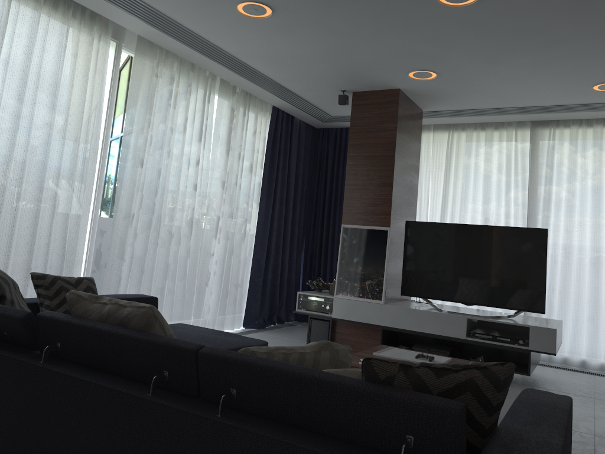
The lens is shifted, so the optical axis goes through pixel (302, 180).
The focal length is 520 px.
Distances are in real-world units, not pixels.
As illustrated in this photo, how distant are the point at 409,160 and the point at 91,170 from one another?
3030mm

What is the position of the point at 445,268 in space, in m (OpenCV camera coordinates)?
(1.30, 0.80, 4.72)

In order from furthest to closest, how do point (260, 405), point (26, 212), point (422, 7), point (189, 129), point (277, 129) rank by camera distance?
1. point (277, 129)
2. point (189, 129)
3. point (26, 212)
4. point (422, 7)
5. point (260, 405)

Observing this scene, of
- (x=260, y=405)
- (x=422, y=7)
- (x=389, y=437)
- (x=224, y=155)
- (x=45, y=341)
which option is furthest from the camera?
(x=224, y=155)

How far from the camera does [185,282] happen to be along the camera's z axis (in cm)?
487

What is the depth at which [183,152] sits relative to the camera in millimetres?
4792

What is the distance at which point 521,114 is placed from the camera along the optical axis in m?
5.55

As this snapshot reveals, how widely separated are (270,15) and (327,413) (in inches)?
115

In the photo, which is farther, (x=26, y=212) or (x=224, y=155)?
(x=224, y=155)

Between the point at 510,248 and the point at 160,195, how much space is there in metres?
3.07

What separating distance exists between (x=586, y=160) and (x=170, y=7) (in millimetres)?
4449

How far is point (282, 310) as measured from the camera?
6.35 metres

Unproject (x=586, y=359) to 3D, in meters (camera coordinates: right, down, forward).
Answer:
(2.85, 1.80, 5.23)

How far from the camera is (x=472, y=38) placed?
12.4 ft

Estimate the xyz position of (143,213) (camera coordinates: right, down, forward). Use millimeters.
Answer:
(-1363, 281, 4484)

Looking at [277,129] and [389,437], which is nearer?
[389,437]

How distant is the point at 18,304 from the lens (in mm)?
2437

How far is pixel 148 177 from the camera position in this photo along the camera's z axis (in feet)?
14.9

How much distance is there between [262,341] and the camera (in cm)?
354

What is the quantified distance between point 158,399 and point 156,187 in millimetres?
3073

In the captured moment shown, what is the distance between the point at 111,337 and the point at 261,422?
66 cm

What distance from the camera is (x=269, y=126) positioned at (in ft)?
20.2

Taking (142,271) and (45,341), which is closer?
(45,341)
